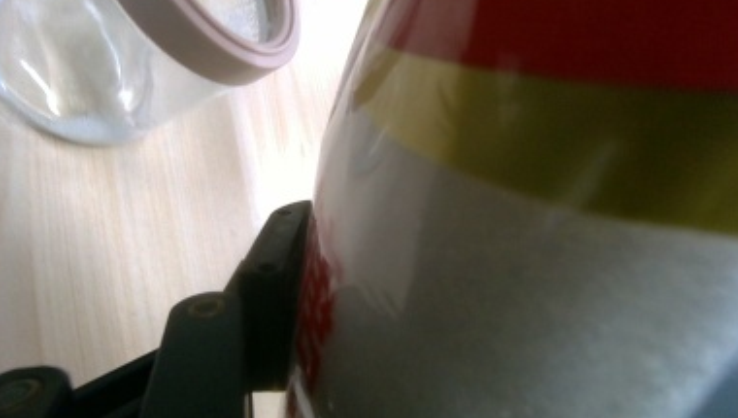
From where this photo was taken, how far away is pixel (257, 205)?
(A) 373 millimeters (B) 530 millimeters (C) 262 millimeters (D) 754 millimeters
(C) 262 millimeters
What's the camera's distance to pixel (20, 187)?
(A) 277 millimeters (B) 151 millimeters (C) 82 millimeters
(B) 151 millimeters
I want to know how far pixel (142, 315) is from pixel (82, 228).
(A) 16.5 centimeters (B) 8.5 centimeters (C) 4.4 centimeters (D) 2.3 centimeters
(C) 4.4 centimeters
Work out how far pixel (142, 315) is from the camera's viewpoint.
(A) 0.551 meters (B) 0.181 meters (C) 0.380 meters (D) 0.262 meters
(B) 0.181 meters
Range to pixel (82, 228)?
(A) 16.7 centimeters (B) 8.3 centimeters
(A) 16.7 centimeters
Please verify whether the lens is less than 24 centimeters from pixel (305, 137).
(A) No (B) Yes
(A) No
